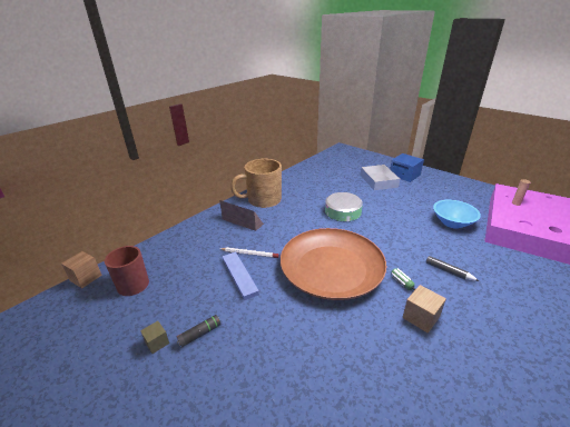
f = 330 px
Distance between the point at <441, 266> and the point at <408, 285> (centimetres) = 9
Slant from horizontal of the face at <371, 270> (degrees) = 20
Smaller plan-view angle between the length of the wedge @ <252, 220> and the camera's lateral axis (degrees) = 31
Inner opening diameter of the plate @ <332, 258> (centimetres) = 19
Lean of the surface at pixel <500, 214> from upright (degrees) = 90
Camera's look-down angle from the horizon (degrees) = 33
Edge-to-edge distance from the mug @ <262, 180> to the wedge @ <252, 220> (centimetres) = 4
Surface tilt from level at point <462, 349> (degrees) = 0
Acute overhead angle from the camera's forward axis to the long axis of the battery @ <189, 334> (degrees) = 53
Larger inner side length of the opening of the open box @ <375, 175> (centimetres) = 9
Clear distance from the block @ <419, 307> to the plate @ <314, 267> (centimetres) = 6
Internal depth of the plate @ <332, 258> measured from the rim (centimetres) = 2
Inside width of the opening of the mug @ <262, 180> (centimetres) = 8
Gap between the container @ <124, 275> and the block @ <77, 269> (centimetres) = 5
